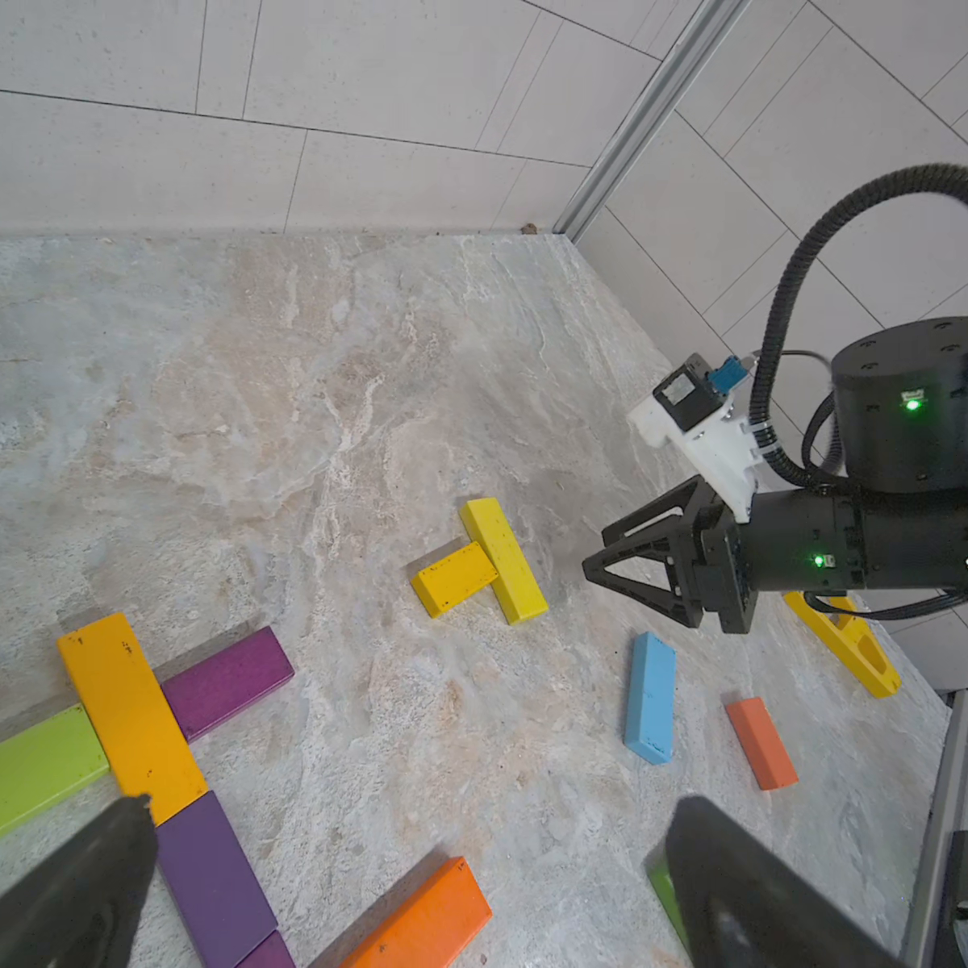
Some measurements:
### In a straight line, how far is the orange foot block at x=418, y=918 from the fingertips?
Roughly 0.197 m.

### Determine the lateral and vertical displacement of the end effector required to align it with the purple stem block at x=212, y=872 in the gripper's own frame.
0.083 m to the left; 0.136 m down.

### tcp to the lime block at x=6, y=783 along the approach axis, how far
Roughly 0.079 m.

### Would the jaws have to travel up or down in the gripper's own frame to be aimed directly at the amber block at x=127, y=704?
Down.

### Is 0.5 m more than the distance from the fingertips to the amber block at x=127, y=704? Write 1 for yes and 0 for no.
1

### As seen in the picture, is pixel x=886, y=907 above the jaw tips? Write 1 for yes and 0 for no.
0.

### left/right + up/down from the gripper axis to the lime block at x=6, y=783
0.157 m to the left; 0.094 m down.

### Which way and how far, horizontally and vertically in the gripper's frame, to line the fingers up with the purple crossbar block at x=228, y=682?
0.090 m to the left; 0.100 m down.

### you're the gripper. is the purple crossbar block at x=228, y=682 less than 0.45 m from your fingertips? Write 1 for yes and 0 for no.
1

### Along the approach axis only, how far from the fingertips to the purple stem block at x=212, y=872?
Roughly 0.073 m.

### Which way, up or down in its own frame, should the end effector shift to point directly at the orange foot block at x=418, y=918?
Down.

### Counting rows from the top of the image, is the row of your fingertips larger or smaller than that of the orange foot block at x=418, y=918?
Smaller.

